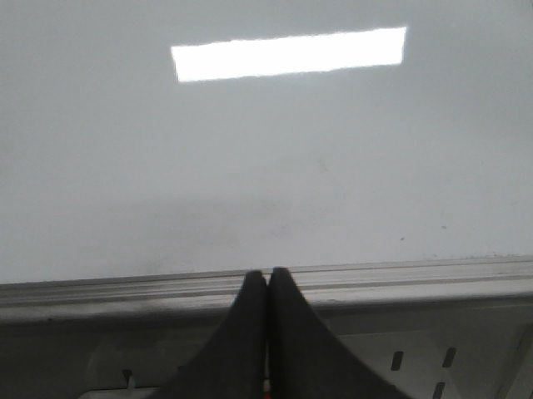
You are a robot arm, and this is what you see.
the board located at column 275, row 150 depth along approach from fingertips (inches) = 4.5
fingers-to-board located at column 275, row 150 vertical offset, tool frame (inches) = up 0.5
